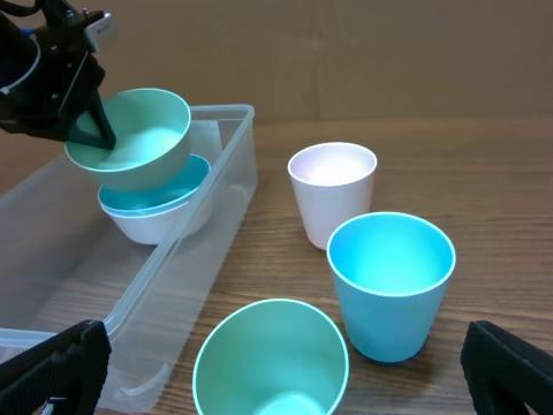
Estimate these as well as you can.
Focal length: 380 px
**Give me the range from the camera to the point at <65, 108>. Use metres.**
Its depth is about 0.305 metres.

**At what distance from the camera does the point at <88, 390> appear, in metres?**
I'd say 0.088 metres.

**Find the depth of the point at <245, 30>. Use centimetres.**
Roughly 56.2 centimetres from the viewpoint.

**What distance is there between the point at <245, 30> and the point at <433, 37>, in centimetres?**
approx 27.0 centimetres

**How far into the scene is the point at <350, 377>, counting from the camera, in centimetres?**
The point at <350, 377> sits about 25.4 centimetres away.

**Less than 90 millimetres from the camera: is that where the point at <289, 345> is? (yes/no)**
no

